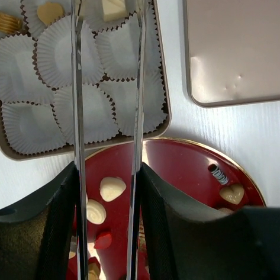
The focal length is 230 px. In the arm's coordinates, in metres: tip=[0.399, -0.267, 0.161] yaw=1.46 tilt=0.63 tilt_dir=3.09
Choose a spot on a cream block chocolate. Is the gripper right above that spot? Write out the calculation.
Cream block chocolate: at (113, 6)
Where the gripper would land: (113, 130)
Gap right in the picture ~ 0.000 m
Gap up in the picture ~ 0.127 m
Picture right, in the arm's axes = (cos(yaw), sin(yaw)) = (cos(1.46), sin(1.46)) = (0.111, 0.994)
Picture up, in the arm's axes = (-sin(yaw), cos(yaw)) = (-0.994, 0.111)
Move = gap right * picture right + gap up * picture up = 0.000 * (0.111, 0.994) + 0.127 * (-0.994, 0.111) = (-0.126, 0.014) m
New position = tip + move = (0.399, -0.267) + (-0.126, 0.014) = (0.273, -0.253) m
Length of the move = sqrt((-0.126)**2 + 0.014**2) = 0.127 m
Lined up (within 0.02 m)? 0.127 >= 0.02, so no
